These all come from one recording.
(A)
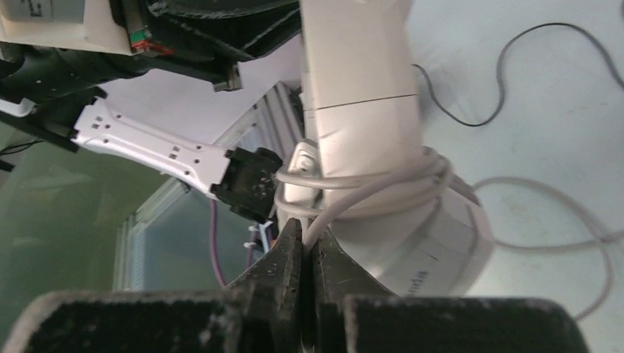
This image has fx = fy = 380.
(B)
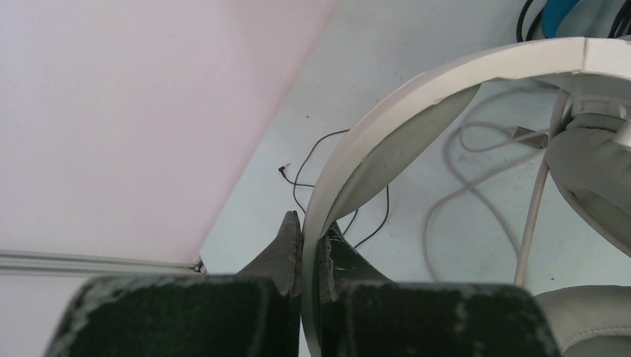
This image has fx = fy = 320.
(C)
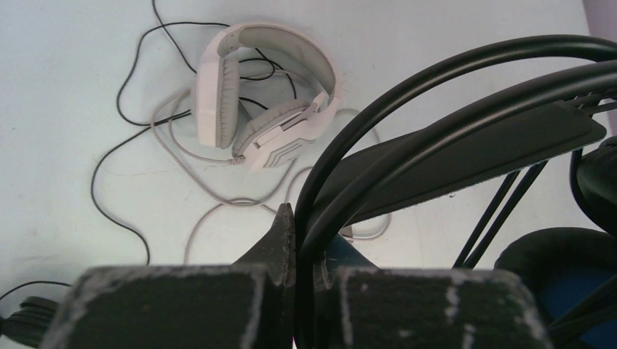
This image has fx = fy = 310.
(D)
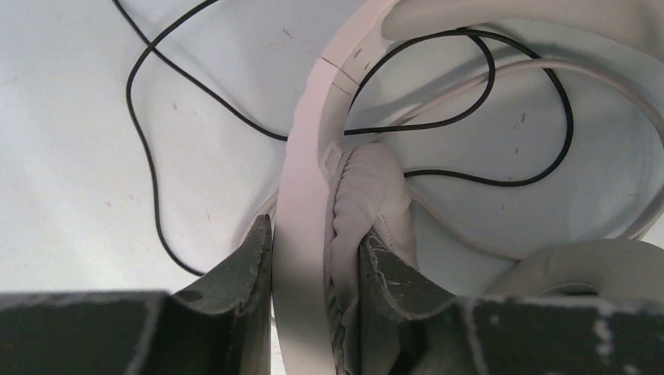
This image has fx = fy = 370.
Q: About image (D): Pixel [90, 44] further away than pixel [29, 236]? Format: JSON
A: {"estimate": false}
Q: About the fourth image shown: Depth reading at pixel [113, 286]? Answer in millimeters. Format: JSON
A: {"estimate_mm": 262}
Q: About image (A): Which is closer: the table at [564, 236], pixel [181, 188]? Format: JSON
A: {"estimate": "table at [564, 236]"}
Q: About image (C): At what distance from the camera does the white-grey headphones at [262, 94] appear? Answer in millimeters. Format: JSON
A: {"estimate_mm": 453}
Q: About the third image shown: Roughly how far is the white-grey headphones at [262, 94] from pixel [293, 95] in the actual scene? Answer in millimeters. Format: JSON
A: {"estimate_mm": 46}
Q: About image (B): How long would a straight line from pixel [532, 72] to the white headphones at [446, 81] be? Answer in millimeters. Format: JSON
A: {"estimate_mm": 20}
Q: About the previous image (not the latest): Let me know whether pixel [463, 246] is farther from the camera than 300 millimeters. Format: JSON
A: {"estimate": true}
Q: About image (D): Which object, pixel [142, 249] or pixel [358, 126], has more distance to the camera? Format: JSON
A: {"estimate": "pixel [142, 249]"}
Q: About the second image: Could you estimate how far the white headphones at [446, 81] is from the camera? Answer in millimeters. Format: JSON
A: {"estimate_mm": 87}
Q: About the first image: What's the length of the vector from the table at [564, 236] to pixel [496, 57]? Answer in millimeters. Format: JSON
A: {"estimate_mm": 235}
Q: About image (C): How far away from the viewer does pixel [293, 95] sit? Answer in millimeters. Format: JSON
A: {"estimate_mm": 464}
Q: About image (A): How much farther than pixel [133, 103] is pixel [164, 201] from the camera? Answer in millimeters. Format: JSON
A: {"estimate_mm": 148}
